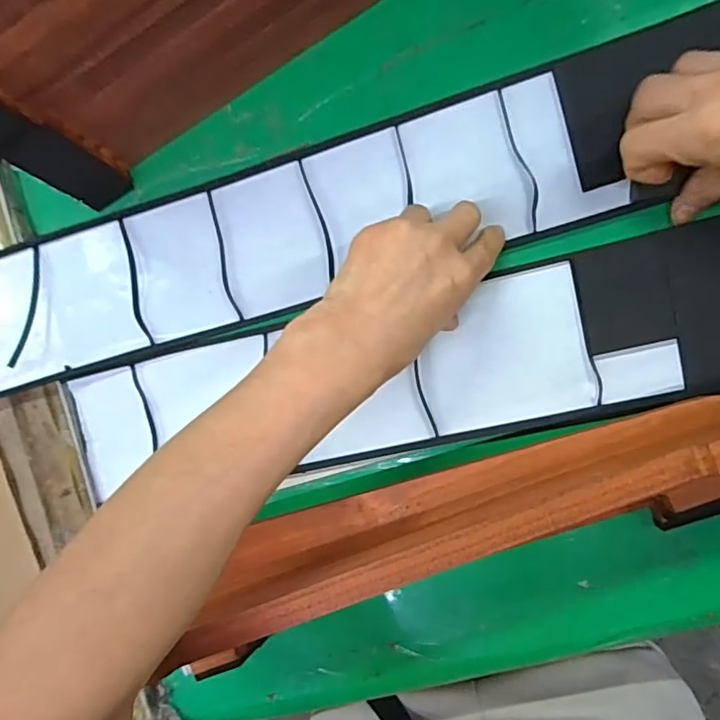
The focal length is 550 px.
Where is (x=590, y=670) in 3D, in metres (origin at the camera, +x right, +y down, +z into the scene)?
(0.195, 0.262, 0.419)

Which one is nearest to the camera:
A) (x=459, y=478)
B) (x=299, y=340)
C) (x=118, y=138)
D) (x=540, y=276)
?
(x=299, y=340)

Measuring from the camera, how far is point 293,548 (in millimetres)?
312

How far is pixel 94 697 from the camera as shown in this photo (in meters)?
0.178

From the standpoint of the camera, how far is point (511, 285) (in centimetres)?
34.5

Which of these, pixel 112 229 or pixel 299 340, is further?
pixel 112 229

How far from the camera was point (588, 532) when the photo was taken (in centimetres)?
33.2

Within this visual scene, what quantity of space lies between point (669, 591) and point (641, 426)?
11.5 cm

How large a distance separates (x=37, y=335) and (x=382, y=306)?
0.891 feet

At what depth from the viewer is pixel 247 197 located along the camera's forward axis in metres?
0.387

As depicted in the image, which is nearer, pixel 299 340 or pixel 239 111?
pixel 299 340

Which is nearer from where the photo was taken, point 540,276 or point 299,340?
point 299,340

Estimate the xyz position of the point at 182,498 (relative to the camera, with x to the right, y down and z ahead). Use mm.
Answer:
(-68, 55, 211)

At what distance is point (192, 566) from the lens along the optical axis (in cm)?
20.2

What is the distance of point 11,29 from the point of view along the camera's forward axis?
296 millimetres

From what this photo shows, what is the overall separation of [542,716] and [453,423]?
28.3cm

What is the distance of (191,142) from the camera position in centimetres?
40.7

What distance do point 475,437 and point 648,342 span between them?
11.6cm

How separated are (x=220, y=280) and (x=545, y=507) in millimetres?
258

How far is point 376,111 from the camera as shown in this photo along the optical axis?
0.379 meters

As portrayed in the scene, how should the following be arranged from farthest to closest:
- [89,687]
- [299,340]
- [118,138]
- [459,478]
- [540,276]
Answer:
[118,138] → [540,276] → [459,478] → [299,340] → [89,687]

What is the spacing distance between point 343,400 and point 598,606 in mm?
221

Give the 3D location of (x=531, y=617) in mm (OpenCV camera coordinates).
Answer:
(112, 169, 332)
